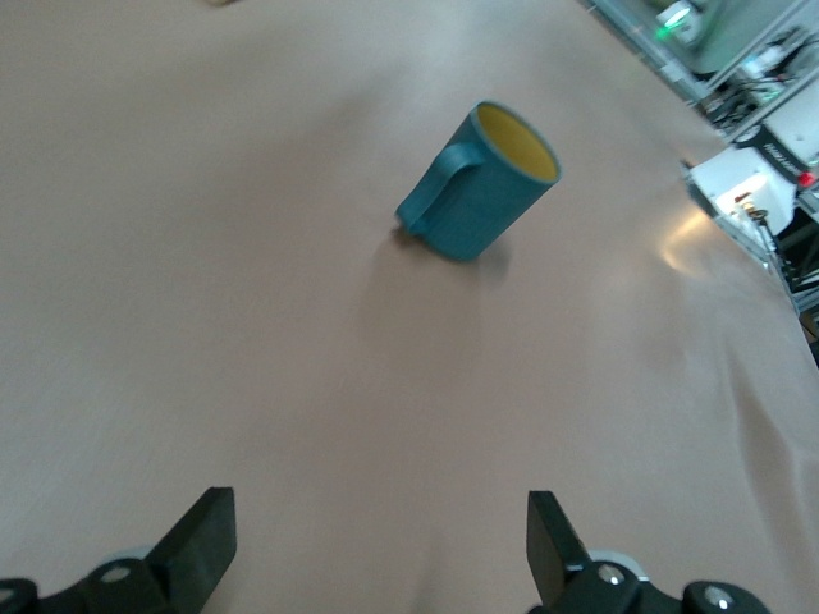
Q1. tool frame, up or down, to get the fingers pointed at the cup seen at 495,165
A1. up

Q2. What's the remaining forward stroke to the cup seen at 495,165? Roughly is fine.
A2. 0.17 m

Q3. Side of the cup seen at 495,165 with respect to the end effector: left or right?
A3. right

